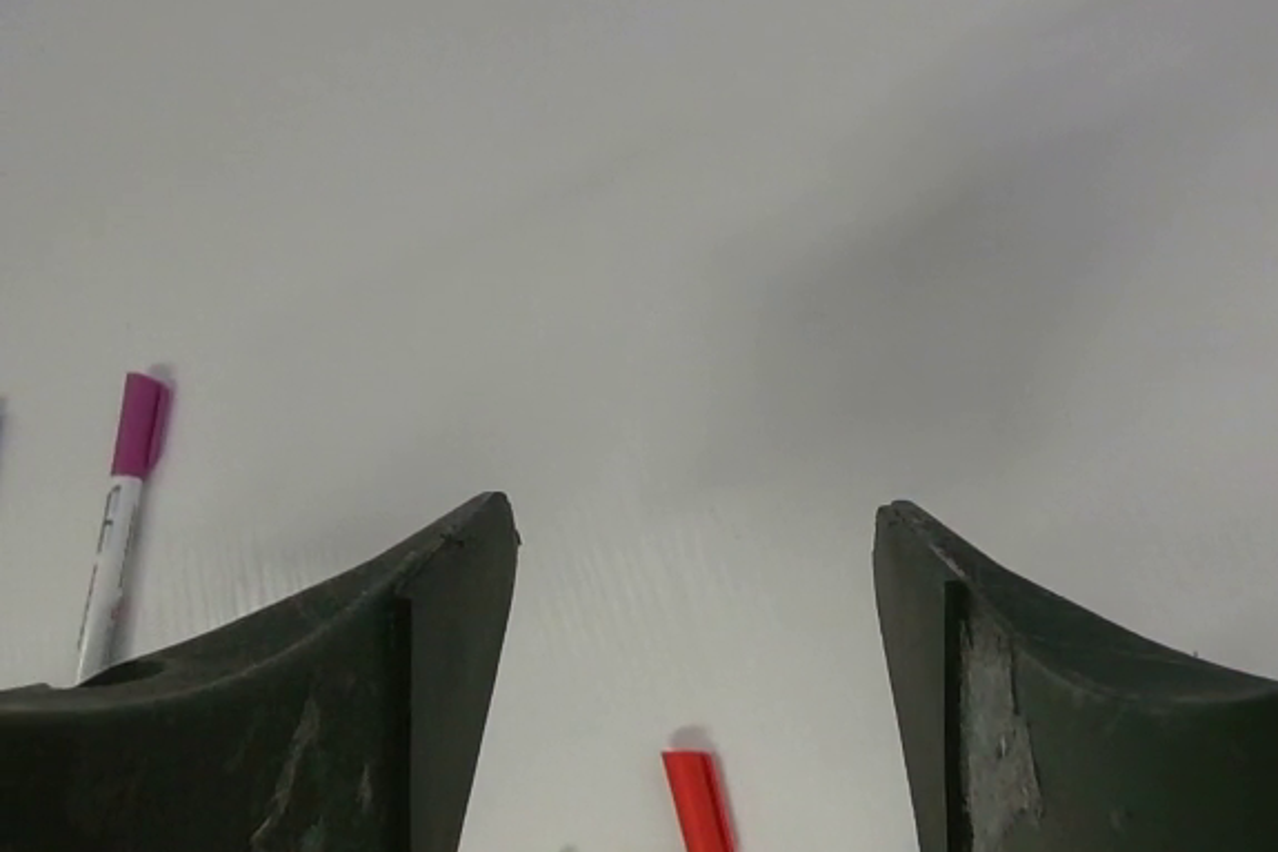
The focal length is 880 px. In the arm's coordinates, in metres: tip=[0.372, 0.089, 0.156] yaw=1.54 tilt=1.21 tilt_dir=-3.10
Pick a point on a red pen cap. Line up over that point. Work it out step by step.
Red pen cap: pixel (694, 775)
Spot straight below the gripper: (794, 604)
Error right in the picture ≈ -0.031 m
Error up in the picture ≈ -0.052 m
Picture right, in the arm's axes = (cos(yaw), sin(yaw)) = (cos(1.54), sin(1.54)) = (0.031, 1.000)
Picture up, in the arm's axes = (-sin(yaw), cos(yaw)) = (-1.000, 0.031)
Move = error right × picture right + error up × picture up = -0.031 × (0.031, 1.000) + (-0.052) × (-1.000, 0.031) = (0.051, -0.033) m
Target = tip + move = (0.372, 0.089) + (0.051, -0.033) = (0.423, 0.056) m
Length of the move = √(0.051² + (-0.033)²) = 0.061 m
Already lined up (within 0.02 m)? 0.061 ≥ 0.02, so no
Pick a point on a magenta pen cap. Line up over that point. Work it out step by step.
Magenta pen cap: pixel (145, 394)
Spot straight below the gripper: (794, 604)
Error right in the picture ≈ -0.249 m
Error up in the picture ≈ 0.080 m
Picture right, in the arm's axes = (cos(yaw), sin(yaw)) = (cos(1.54), sin(1.54)) = (0.031, 1.000)
Picture up, in the arm's axes = (-sin(yaw), cos(yaw)) = (-1.000, 0.031)
Move = error right × picture right + error up × picture up = -0.249 × (0.031, 1.000) + 0.080 × (-1.000, 0.031) = (-0.088, -0.247) m
Target = tip + move = (0.372, 0.089) + (-0.088, -0.247) = (0.284, -0.158) m
Length of the move = √((-0.088)² + (-0.247)²) = 0.262 m
Already lined up (within 0.02 m)? 0.262 ≥ 0.02, so no
